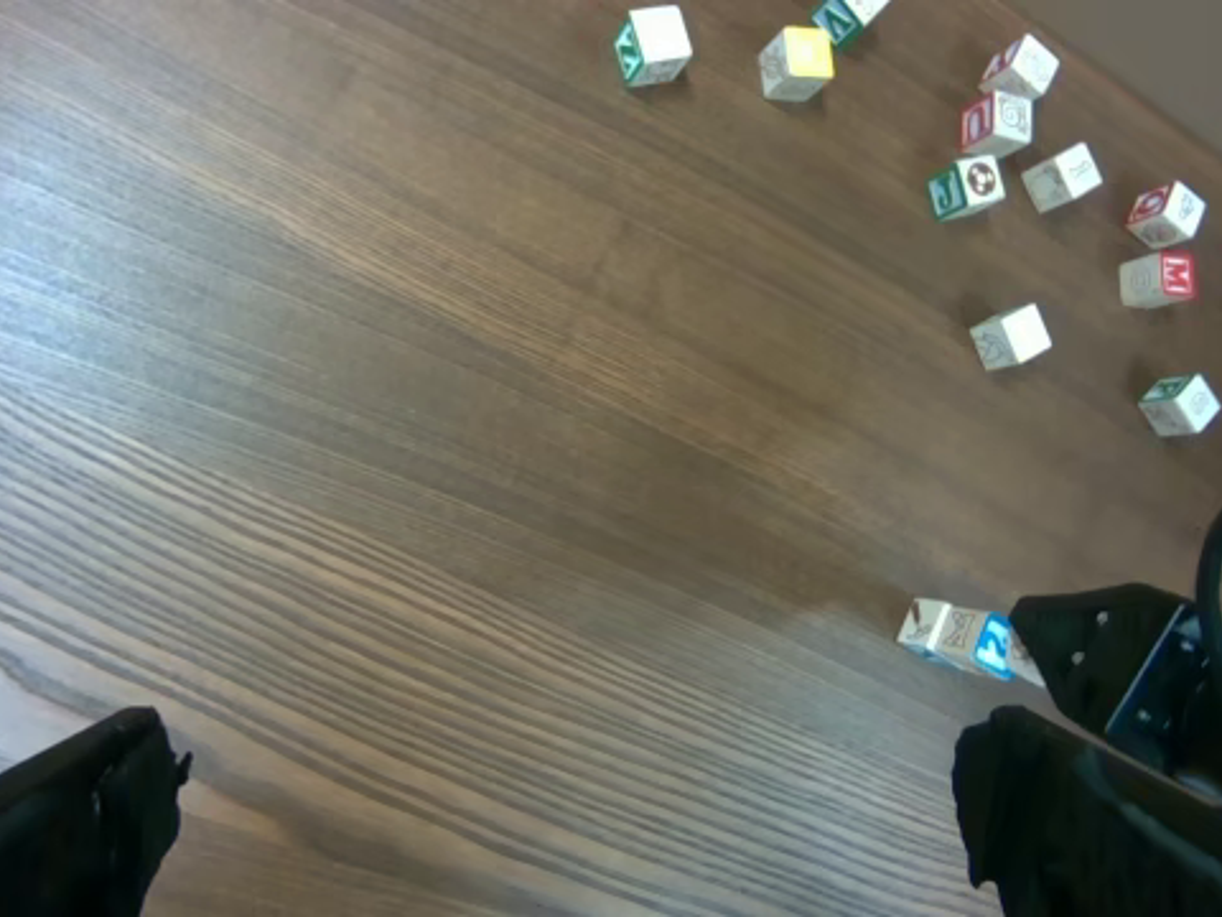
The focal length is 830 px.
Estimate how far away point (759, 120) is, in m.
0.51
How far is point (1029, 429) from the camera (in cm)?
54.4
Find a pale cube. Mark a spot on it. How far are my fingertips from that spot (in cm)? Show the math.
Where the fingertips would meet: at (570, 753), depth ≈ 9.5 cm
Pale cube: at (655, 39), depth ≈ 45.5 cm
Ahead = object depth - fingertip depth = 45.5 - 9.5 = 36.0 cm
Right of the fingertips ≈ 4.3 cm
Down from the fingertips ≈ -26.7 cm
Straight-line distance = √(ahead² + right² + down²) = √(36.0² + 4.3² + (-26.7)²) = 45.0 cm
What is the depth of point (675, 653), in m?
0.46
